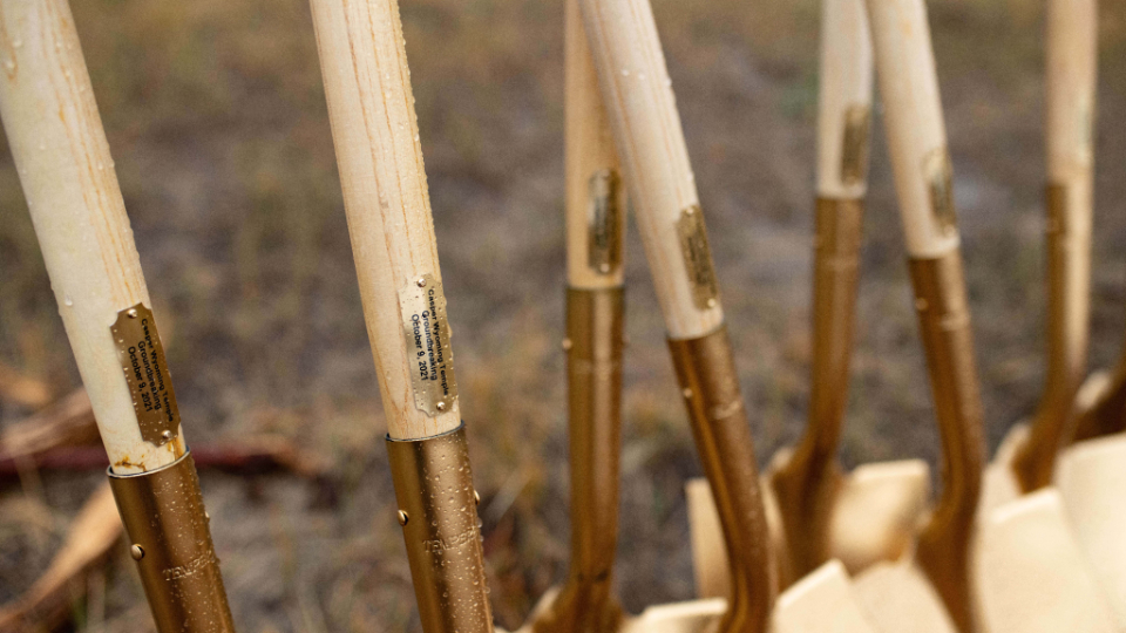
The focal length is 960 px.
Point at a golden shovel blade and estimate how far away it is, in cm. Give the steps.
Location: (852, 529)
Endpoints: (692, 543), (929, 501)
Size in the image = √((929 - 692)² + (543 - 501)²) = 241 px
Real size ≈ 17.7 cm
Distance from the camera = focal length × real size / size in the image = 960 × 17.7 / 241 = 70.5 cm
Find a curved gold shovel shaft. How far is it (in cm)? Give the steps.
Location: (828, 392)
Endpoints: (800, 574), (846, 202)
Size in the image = √((846 - 800)² + (574 - 202)²) = 375 px
Real size ≈ 26.9 cm
Distance from the camera = focal length × real size / size in the image = 960 × 26.9 / 375 = 68.9 cm
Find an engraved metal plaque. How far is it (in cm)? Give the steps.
Location: (428, 345)
Endpoints: (420, 277), (438, 414)
Size in the image = √((438 - 420)² + (414 - 277)²) = 138 px
Real size ≈ 5.9 cm
Distance from the camera = focal length × real size / size in the image = 960 × 5.9 / 138 = 41.0 cm
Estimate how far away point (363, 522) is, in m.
0.822
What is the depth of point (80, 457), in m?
0.798
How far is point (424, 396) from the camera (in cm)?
41.7
